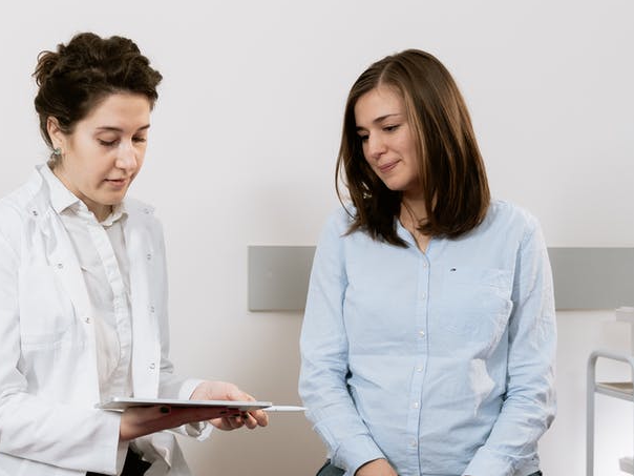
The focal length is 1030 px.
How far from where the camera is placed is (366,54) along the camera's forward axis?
2.43m

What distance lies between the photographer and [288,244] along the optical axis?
238 cm

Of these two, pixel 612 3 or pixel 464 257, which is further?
pixel 612 3

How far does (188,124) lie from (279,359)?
0.58 meters

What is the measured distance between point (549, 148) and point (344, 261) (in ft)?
2.83

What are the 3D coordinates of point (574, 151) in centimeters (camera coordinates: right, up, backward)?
(62, 21, -258)

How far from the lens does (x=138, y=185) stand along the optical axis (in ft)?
7.48

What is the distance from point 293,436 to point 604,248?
0.88 meters

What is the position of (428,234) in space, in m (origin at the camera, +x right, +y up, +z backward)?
(0.20, 0.01, -1.87)

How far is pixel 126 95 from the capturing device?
1639 mm

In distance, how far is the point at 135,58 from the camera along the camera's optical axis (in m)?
1.66

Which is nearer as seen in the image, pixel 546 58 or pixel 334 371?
pixel 334 371

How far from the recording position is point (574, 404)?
261 cm

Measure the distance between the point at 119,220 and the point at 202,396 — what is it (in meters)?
0.34

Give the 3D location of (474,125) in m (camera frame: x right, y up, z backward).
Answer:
(0.37, 0.27, -2.51)

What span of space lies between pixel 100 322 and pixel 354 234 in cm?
51

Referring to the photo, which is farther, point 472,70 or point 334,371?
point 472,70

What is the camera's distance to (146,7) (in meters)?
2.27

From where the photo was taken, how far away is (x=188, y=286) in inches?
91.1

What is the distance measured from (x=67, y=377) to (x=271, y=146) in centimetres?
94

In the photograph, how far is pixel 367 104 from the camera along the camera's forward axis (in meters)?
1.86
